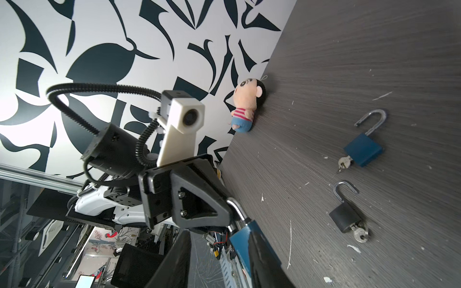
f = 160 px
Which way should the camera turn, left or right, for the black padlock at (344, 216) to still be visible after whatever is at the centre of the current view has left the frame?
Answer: Right.
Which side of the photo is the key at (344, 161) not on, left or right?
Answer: Left.
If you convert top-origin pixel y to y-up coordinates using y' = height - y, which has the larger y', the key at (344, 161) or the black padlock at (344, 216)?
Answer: The key.
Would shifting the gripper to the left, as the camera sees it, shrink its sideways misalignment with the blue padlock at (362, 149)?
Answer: No.
